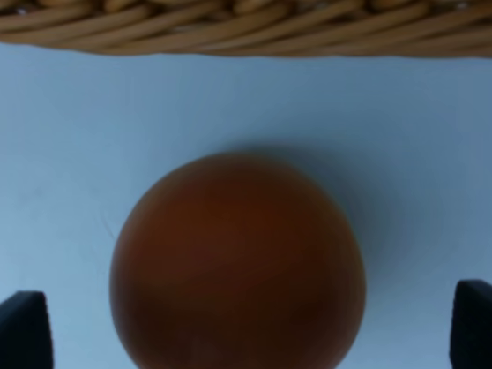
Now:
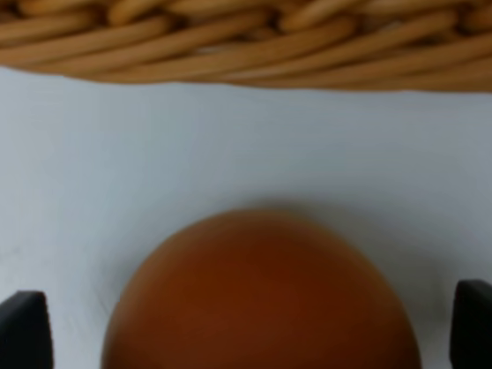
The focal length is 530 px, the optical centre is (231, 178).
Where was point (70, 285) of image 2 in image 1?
[83, 222]
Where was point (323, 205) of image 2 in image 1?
[291, 149]
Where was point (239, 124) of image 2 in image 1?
[219, 81]
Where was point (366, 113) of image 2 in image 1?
[327, 69]
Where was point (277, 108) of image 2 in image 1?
[251, 67]
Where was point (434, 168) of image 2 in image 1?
[385, 115]
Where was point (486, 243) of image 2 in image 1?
[429, 177]
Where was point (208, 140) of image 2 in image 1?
[193, 97]
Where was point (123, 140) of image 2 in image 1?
[121, 99]
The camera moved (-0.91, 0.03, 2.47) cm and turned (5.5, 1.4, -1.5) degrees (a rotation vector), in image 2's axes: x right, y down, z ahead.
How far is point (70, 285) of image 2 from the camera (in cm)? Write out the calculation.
Match in image 1: (83, 222)
Lens distortion: small
With the camera's turn undone = (83, 222) rotated by (-5.5, -1.4, 1.5) degrees = (65, 270)
Disparity in y = 270 - 285 = -15 px
Pixels from centre = 270 - 178 = 92 px
Depth = (focal length * move down - pixels from centre * move ahead) / disparity = (530 * 0.03 - 92 * 2.47) / (-15) = (15.9 - 227.24) / (-15) = -211.34 / (-15) = 14.1 cm
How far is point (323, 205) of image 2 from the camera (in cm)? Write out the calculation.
Match in image 1: (291, 149)
Lens distortion: small
With the camera's turn undone = (291, 149) rotated by (-5.5, -1.4, 1.5) degrees = (278, 201)
Disparity in x = 278 - 323 = -45 px
Pixels from centre = 278 - 231 = 47 px
Depth = (focal length * move right - pixels from centre * move ahead) / disparity = (530 * (-0.91) - 47 * 2.47) / (-45) = (-482.3 - 116.09) / (-45) = -598.39 / (-45) = 13.3 cm
